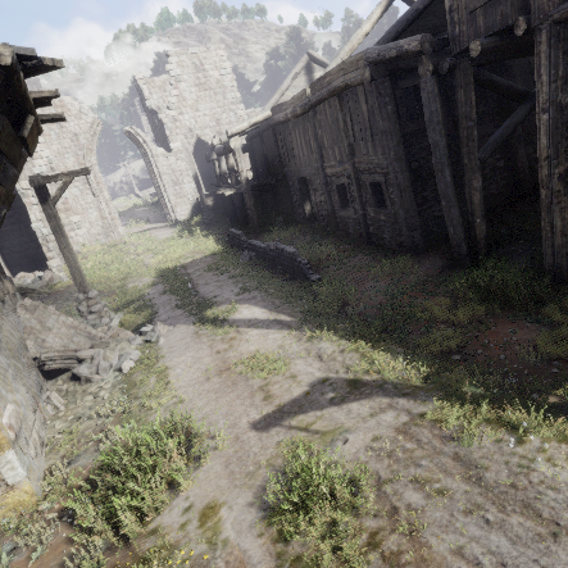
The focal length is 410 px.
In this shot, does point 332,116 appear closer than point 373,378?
No

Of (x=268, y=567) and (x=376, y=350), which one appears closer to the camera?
(x=268, y=567)

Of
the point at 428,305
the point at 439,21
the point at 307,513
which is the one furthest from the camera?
the point at 439,21

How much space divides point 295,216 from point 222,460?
1629 centimetres

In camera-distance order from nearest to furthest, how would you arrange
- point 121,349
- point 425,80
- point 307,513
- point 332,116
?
point 307,513 → point 425,80 → point 121,349 → point 332,116

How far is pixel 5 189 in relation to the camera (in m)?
9.52

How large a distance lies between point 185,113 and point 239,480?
28.8 m

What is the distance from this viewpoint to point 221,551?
4.60 meters

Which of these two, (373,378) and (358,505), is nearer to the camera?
(358,505)

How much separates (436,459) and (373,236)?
10.1 m

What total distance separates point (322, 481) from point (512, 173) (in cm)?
1265

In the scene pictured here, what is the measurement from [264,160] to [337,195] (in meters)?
8.28

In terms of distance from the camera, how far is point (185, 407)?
763 cm

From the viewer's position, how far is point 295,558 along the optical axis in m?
4.20

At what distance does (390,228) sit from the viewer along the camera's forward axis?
12.9m

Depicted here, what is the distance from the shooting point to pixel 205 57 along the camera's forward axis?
2949 centimetres

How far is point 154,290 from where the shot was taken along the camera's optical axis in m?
15.6

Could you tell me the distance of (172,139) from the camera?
2948cm

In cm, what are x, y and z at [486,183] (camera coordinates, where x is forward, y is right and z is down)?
(1282, 672, -332)

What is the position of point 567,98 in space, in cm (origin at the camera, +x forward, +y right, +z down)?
(696, 524, -344)

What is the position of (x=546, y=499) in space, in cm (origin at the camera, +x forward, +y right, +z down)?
(384, 260, 212)

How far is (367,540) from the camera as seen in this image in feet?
13.6

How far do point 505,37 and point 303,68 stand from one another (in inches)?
727
